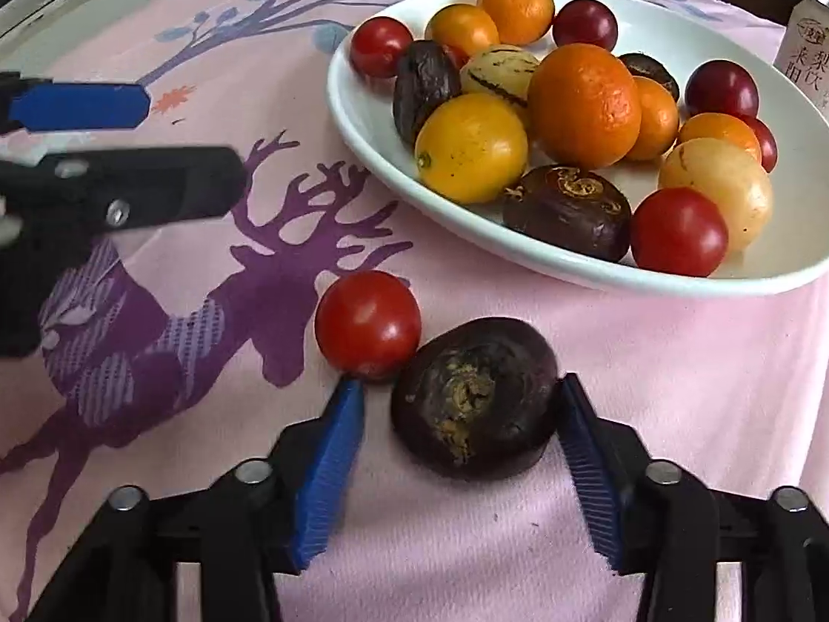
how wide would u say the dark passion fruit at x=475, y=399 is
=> 4 centimetres
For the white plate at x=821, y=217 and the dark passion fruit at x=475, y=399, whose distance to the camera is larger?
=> the white plate
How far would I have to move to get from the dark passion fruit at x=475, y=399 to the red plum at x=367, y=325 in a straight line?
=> 3 centimetres
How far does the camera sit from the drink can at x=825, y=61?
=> 20 centimetres
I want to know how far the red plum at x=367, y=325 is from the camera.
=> 12 centimetres
